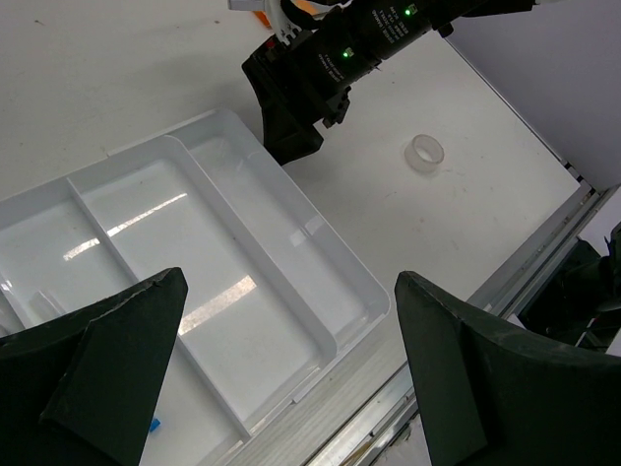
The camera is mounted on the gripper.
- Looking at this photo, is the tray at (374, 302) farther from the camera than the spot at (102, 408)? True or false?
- true
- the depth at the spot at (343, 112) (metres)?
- 0.385 metres or so.
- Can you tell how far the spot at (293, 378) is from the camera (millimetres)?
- Looks like 344 millimetres.
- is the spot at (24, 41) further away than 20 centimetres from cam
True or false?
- true
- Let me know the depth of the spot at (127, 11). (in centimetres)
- The depth is 47.0 centimetres.
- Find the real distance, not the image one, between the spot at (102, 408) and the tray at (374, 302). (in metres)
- Best guess: 0.320 metres.
